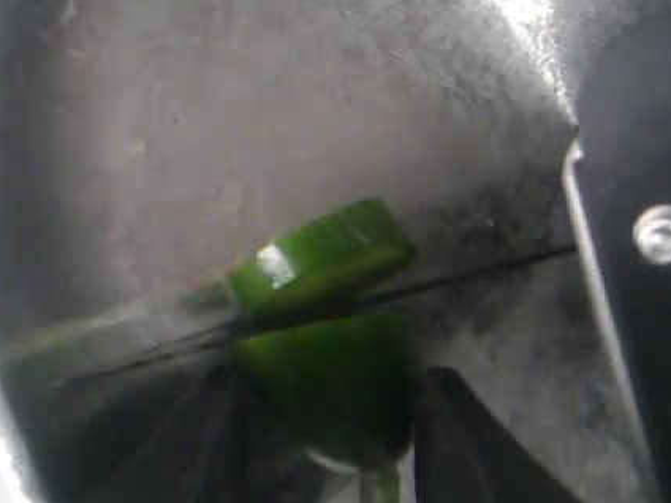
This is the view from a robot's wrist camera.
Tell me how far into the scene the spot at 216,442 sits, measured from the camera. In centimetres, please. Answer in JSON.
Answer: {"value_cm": 9.3}
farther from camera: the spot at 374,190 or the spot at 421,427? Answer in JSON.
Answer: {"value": "spot at 374,190"}
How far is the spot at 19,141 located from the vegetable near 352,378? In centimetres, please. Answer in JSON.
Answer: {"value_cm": 6.6}
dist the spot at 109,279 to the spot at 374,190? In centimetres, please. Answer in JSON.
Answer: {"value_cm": 4.8}
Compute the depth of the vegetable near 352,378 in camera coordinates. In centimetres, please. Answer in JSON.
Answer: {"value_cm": 11.3}
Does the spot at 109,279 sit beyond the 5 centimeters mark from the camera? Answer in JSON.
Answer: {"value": true}
